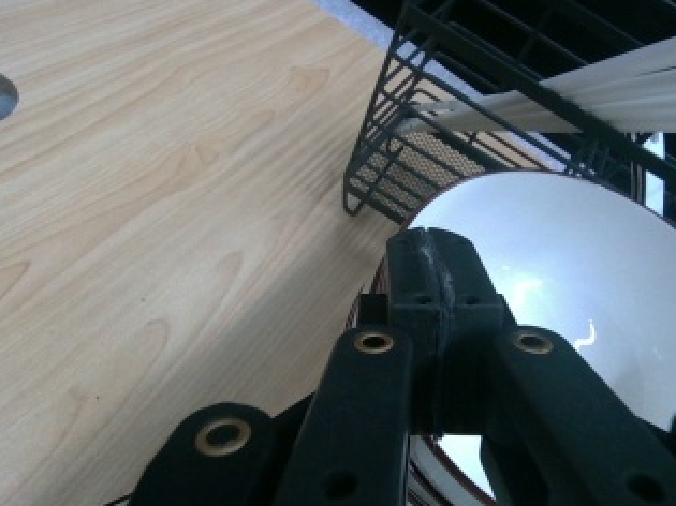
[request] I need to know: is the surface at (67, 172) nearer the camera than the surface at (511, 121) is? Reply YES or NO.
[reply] NO
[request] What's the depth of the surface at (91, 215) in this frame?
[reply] approx. 24.1 cm
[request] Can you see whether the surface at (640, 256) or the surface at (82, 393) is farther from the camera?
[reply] the surface at (82, 393)
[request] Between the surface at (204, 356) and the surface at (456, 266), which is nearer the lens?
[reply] the surface at (456, 266)
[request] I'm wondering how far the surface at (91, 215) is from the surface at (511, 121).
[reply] approx. 20.3 cm
